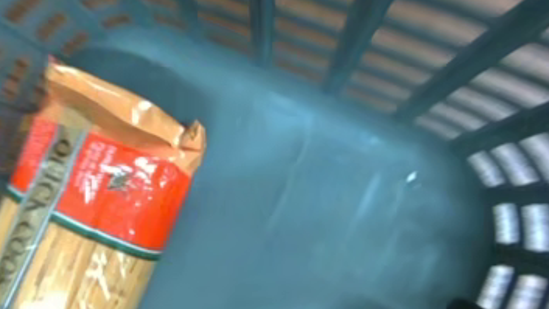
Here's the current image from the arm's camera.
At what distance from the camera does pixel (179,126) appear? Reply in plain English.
The distance from the camera to pixel (179,126) is 9.5 in.
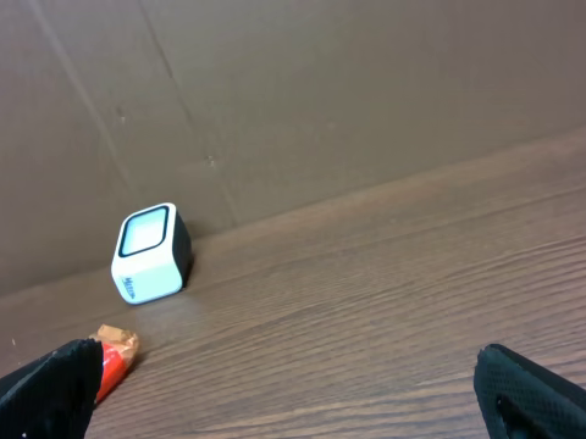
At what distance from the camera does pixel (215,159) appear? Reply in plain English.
The distance from the camera to pixel (215,159) is 24.4 in.
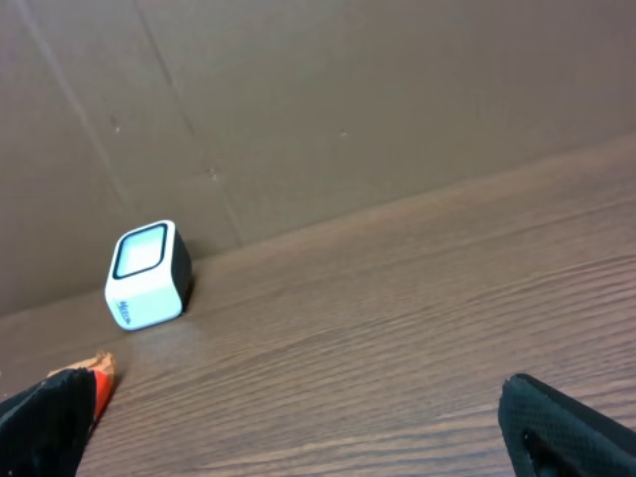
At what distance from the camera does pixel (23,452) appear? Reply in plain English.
The distance from the camera to pixel (23,452) is 2.8 in.
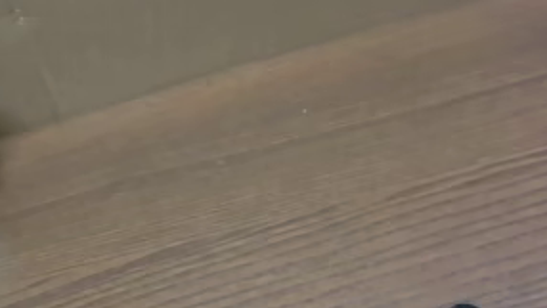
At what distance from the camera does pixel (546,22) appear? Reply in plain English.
The distance from the camera to pixel (546,22) is 22.3 in.
